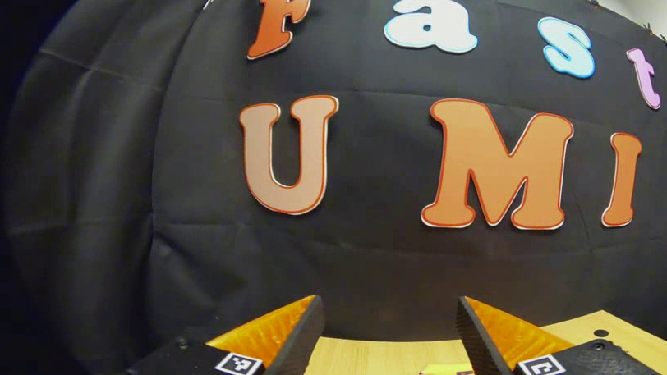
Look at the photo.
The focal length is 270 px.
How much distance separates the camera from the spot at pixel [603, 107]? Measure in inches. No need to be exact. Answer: About 16 in from the camera.
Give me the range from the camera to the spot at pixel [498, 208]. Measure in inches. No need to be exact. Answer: The depth is 21 in.
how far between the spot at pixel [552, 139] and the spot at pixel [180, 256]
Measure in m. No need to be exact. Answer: approx 1.06 m
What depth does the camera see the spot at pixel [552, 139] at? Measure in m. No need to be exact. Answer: 0.46 m.
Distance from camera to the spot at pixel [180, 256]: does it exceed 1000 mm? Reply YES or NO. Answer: NO.
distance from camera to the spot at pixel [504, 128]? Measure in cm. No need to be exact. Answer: Looks like 50 cm.
